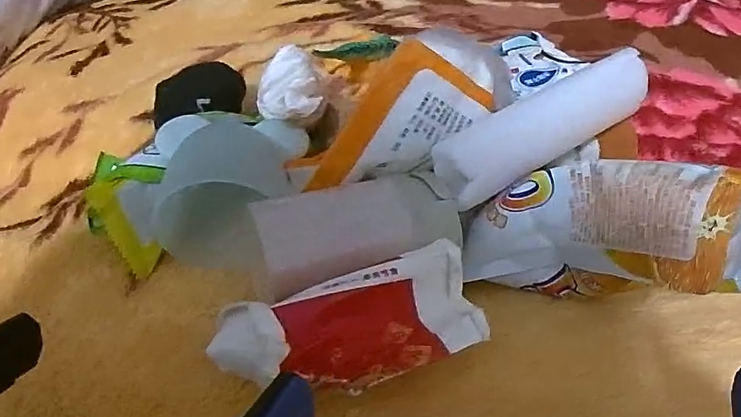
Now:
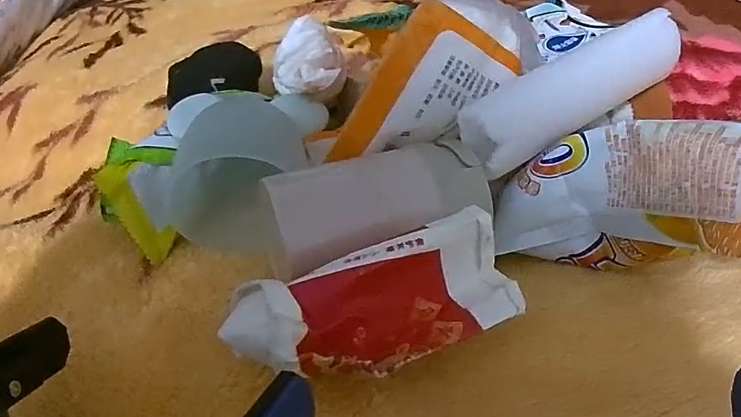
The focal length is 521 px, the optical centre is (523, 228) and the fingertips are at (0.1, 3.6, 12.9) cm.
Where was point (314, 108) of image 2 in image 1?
[296, 133]
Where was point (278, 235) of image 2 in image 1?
[261, 257]
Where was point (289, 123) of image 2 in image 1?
[272, 148]
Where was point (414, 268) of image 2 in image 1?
[388, 295]
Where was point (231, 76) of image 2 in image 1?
[216, 96]
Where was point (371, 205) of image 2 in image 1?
[349, 233]
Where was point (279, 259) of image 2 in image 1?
[261, 279]
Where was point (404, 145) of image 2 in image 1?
[381, 176]
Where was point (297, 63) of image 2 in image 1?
[281, 91]
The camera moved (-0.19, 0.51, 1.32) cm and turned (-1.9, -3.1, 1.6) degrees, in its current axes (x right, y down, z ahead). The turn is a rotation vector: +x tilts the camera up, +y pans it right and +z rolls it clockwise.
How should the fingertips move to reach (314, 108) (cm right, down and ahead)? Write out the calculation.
Match in image 1: (296, 133)
Lens distortion: too large to triangulate
Estimated depth ≈ 22.4 cm
Right of the camera ≈ -9.7 cm
Down from the camera ≈ -5.6 cm
From the fingertips = (right, down, depth) − fingertips = (-9.7, -5.6, 22.4) − (0.1, 3.6, 12.9) = (-9.8, -9.2, 9.5) cm
If I closed now, would that point be between the fingertips? no
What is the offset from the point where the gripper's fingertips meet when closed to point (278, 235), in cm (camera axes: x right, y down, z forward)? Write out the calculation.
Match in image 1: (261, 257)
Lens distortion: too large to triangulate
Estimated depth ≈ 14.9 cm
Right of the camera ≈ -7.6 cm
Down from the camera ≈ 0.2 cm
From the fingertips = (right, down, depth) − fingertips = (-7.6, 0.2, 14.9) − (0.1, 3.6, 12.9) = (-7.7, -3.4, 2.0) cm
If I closed now, would that point be between the fingertips? no
